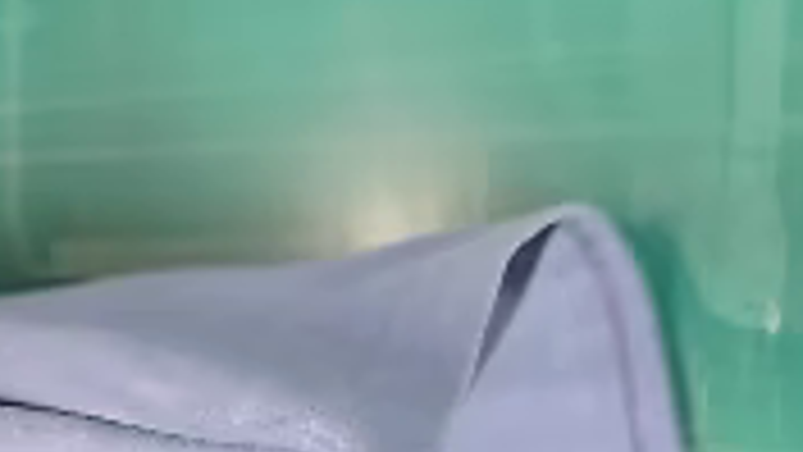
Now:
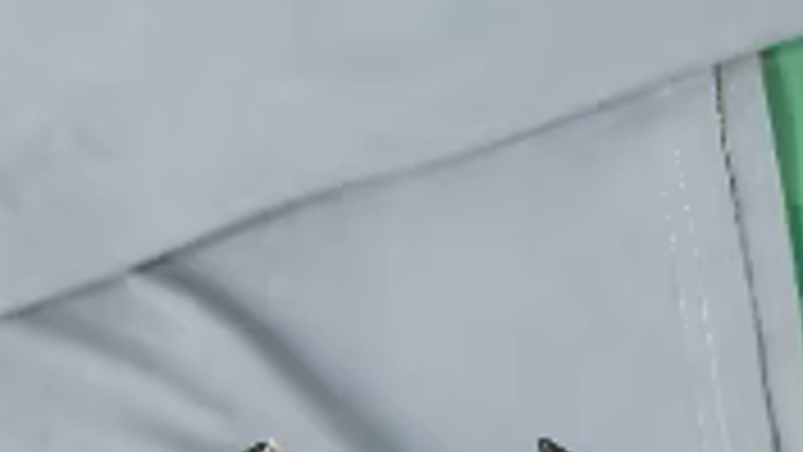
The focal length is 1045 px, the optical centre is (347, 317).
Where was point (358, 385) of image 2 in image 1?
out of view
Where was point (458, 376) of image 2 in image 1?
out of view
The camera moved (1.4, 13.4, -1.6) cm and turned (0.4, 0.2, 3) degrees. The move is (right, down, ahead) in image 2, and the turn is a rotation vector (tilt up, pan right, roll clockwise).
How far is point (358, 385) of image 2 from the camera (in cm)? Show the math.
Same point in image 1: out of view, so can't triangulate
Depth ~ 36.8 cm
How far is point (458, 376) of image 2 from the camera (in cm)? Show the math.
Same point in image 1: out of view, so can't triangulate
Depth ~ 35.5 cm
